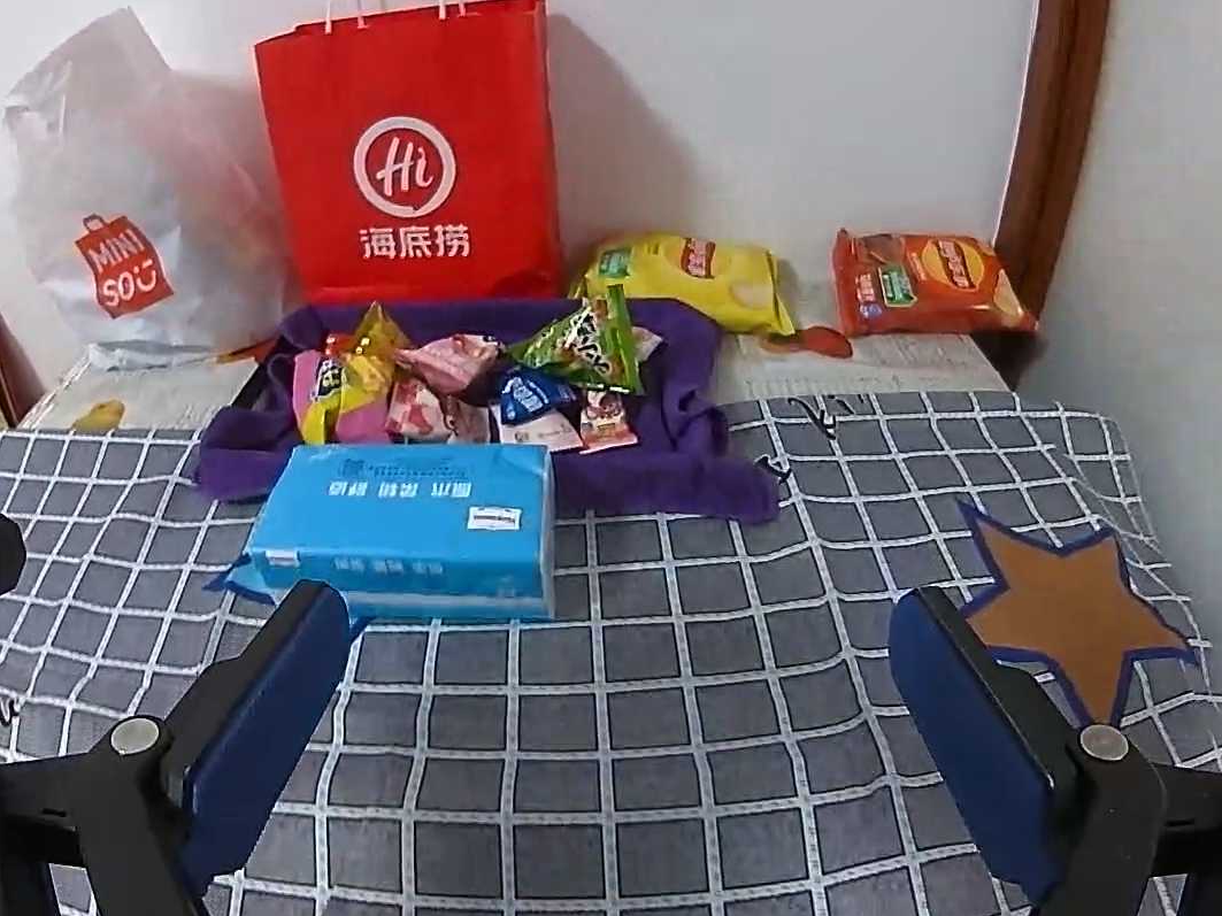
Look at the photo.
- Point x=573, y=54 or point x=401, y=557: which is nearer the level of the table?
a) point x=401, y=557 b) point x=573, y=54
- a
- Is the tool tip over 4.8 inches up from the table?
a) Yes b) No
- a
